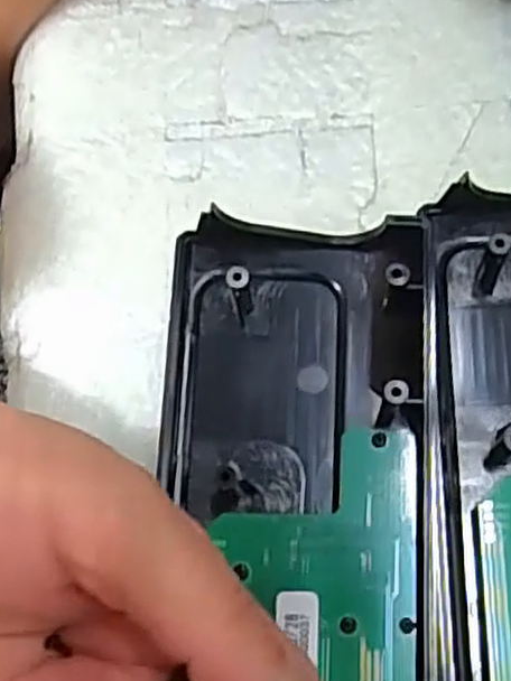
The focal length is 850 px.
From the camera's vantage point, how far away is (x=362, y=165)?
0.25 meters

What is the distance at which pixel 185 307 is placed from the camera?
231 millimetres

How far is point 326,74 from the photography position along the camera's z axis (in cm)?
25.9

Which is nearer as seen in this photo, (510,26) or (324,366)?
(324,366)

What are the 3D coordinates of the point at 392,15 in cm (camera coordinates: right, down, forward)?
(4.3, -10.0, 26.2)

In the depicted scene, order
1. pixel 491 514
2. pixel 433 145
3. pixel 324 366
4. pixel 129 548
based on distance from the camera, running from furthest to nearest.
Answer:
pixel 433 145 → pixel 324 366 → pixel 491 514 → pixel 129 548

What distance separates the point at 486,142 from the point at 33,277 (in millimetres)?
134

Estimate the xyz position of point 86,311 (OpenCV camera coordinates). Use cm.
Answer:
(-4.5, -0.7, 23.8)

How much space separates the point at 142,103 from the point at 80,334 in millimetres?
73

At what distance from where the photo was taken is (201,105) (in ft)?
0.84

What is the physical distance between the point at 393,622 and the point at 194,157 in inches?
5.58

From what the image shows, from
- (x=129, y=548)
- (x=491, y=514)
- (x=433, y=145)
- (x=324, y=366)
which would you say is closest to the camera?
(x=129, y=548)

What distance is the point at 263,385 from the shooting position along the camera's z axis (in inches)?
8.83

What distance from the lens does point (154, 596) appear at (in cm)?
14.6

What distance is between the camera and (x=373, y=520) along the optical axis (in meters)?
0.20

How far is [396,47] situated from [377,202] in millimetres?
52

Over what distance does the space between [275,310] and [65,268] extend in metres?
0.06

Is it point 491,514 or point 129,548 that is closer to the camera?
point 129,548

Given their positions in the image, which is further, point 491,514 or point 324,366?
point 324,366

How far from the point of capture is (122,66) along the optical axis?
26.3 centimetres

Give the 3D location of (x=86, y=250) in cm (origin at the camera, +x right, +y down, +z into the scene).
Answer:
(-4.6, -2.5, 24.3)

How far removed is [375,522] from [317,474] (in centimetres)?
2.1

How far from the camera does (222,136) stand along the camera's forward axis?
0.835 feet
